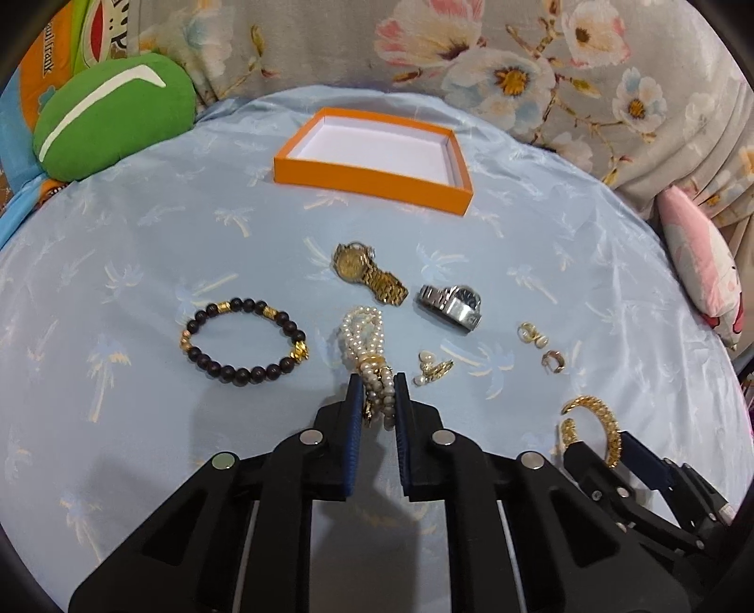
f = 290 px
- Check the length of the silver watch at 456,303. [cm] A rough figure will do. Answer in a sentence.
- The estimated length of the silver watch at 456,303 is 4 centimetres.
- Depth estimate for the light blue sheet at 160,203, please. [cm] A rough figure will do. Answer in a sentence.
- The z-distance from the camera to the light blue sheet at 160,203 is 22 centimetres.
- For the silver watch at 456,303 and the orange box at 362,152, whose distance to the camera is larger? Answer in a sentence.
- Out of the silver watch at 456,303 and the orange box at 362,152, the one further from the camera is the orange box.
